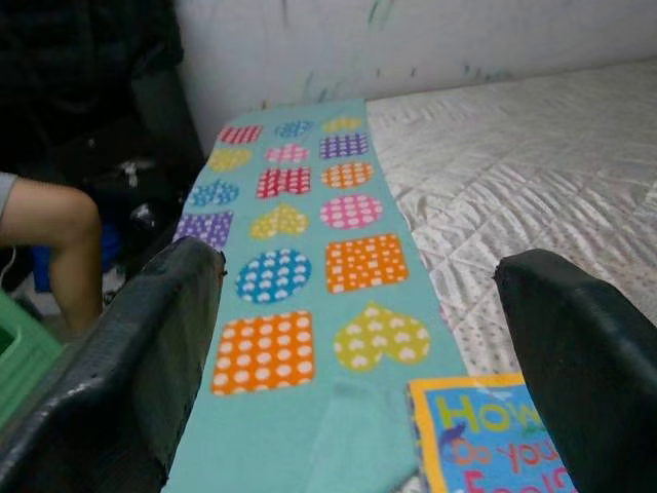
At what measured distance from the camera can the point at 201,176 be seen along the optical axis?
103.8cm

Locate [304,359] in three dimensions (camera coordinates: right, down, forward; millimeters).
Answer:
(-34, 151, 541)

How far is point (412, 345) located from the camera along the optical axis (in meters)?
0.54

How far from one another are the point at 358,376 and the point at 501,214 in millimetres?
425

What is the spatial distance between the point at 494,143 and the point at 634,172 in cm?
29.3

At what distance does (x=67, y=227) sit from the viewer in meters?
0.88

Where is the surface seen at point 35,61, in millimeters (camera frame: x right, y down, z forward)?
(-692, -426, 986)

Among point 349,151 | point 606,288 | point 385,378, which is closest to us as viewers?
point 606,288

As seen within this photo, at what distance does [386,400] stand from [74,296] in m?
0.80

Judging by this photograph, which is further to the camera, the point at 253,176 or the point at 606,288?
the point at 253,176

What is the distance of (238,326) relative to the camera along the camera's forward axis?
23.98 inches

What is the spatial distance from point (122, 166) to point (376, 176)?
2.356 feet

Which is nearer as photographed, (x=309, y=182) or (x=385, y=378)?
(x=385, y=378)

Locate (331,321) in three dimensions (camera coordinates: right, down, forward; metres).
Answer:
(0.001, 0.112, 0.593)

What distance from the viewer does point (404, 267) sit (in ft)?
2.21

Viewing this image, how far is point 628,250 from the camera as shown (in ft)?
2.07

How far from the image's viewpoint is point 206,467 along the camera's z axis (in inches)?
17.08

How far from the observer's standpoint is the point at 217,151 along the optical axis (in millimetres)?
1151

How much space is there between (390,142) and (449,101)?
34.9 cm

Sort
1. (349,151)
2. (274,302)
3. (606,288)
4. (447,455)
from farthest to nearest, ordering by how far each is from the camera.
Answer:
1. (349,151)
2. (274,302)
3. (447,455)
4. (606,288)

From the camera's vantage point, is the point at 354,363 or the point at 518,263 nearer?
the point at 518,263

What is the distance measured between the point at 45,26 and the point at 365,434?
3.606 feet

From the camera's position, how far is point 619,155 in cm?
88.1
